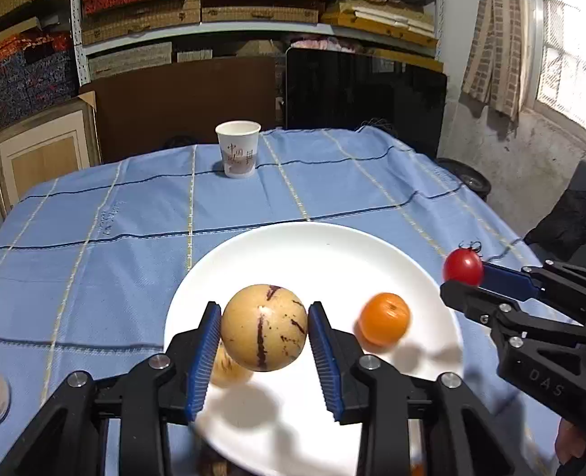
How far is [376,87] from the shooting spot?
47.48 inches

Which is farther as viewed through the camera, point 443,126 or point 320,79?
point 443,126

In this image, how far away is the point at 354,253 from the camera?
0.30m

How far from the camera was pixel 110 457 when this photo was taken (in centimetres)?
12.8

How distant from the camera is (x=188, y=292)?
22.5 cm

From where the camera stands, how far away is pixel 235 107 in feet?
3.70

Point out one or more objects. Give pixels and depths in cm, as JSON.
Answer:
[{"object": "paper cup", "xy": [238, 149], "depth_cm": 41.6}, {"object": "white plate", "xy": [312, 254], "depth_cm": 30.2}, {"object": "blue checked tablecloth", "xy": [95, 232], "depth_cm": 32.2}]

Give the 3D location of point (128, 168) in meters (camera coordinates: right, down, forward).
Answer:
(-0.319, -0.138, 0.464)

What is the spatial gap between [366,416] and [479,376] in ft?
0.80

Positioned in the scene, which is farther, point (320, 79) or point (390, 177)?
point (320, 79)

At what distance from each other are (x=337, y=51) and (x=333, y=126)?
14.67 inches

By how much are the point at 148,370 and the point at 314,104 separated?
4.267ft

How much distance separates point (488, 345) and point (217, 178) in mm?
461

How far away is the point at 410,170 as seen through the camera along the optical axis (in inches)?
19.63

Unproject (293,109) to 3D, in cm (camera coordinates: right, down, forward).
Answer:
(1.5, -58.5, 117.4)

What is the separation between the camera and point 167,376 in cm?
6.5

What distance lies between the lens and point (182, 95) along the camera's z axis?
3.333ft

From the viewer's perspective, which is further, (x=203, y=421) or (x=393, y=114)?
(x=393, y=114)
